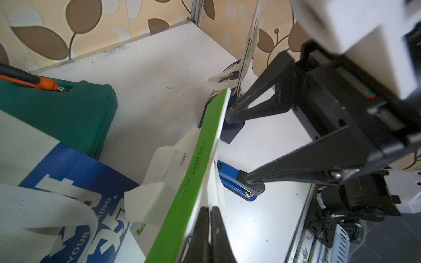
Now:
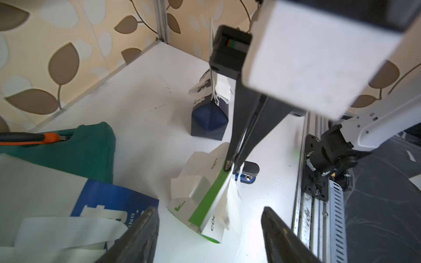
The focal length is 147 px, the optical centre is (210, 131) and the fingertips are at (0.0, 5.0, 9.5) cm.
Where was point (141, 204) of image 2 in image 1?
[121, 190]
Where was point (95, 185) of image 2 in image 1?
[67, 153]
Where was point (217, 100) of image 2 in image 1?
[239, 97]
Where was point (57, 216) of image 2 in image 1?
[3, 182]
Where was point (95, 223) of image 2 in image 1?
[51, 201]
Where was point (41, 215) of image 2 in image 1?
out of view
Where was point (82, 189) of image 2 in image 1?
[48, 153]
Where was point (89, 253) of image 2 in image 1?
[34, 237]
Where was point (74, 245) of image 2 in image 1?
[12, 225]
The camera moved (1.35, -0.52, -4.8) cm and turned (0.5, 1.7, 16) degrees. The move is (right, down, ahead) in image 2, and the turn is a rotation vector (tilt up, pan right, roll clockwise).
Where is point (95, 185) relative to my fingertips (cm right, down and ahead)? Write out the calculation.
Match in image 1: (67, 153)
Lens distortion: small
With the camera's turn undone = (67, 153) rotated by (-0.5, -1.7, -16) degrees = (70, 195)
Disparity in x = 70 − 95 = -25 px
Pixels from centre = 70 − 210 = -140 px
Depth = (focal length × move right − pixels from centre × move ahead) / disparity = (147 × 1.35 − (-140) × (-4.8)) / (-25) = (198.45 − 672) / (-25) = -473.55 / (-25) = 18.9 cm
Right of the camera ≈ -14.8 cm
Down from the camera ≈ 6.6 cm
From the fingertips = (right, down, depth) − fingertips = (-14.8, 6.6, 18.9) − (0.0, 5.0, 9.5) = (-14.8, 1.6, 9.4) cm
Would the fingertips close on that exact spot? no
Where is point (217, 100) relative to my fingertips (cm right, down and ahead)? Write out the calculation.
Match in image 1: (239, 97)
Lens distortion: small
With the camera's turn undone = (239, 97) rotated by (-0.5, -1.7, -16) degrees = (224, 92)
Disparity in y = 92 − 100 = -8 px, too small to triangulate
Depth by eye ≈ 33.6 cm
Right of the camera ≈ 1.7 cm
Down from the camera ≈ -6.5 cm
From the fingertips = (right, down, depth) − fingertips = (1.7, -6.5, 33.6) − (0.0, 5.0, 9.5) = (1.7, -11.5, 24.1) cm
Would the fingertips close on that exact spot? no
